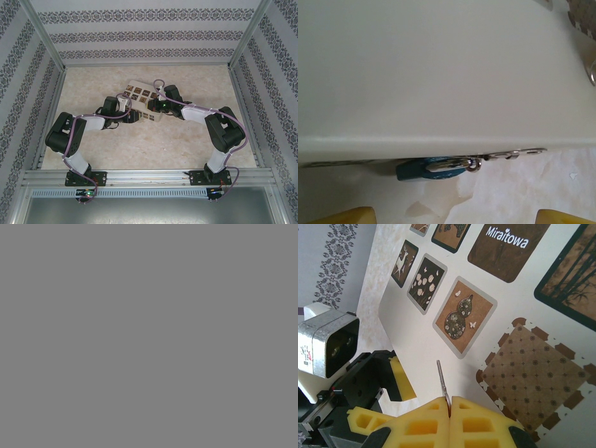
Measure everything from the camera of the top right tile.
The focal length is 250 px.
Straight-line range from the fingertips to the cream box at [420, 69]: 65mm.
